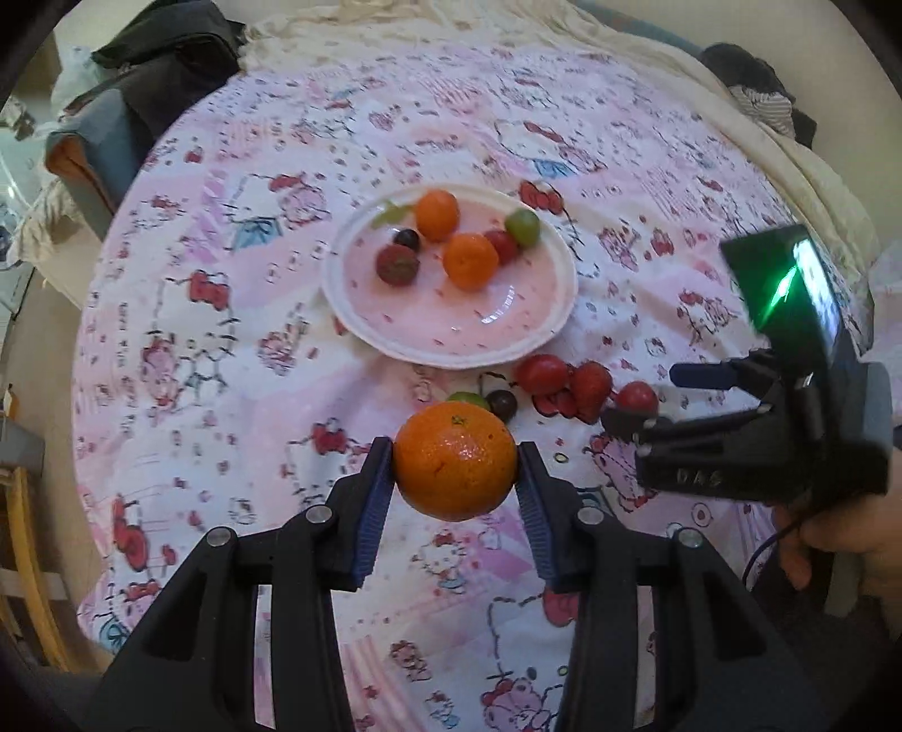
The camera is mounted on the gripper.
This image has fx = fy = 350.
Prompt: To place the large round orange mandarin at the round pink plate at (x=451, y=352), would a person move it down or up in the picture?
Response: up

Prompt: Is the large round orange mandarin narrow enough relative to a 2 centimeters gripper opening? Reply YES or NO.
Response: NO

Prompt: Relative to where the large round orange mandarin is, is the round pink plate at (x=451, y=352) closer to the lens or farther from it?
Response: farther

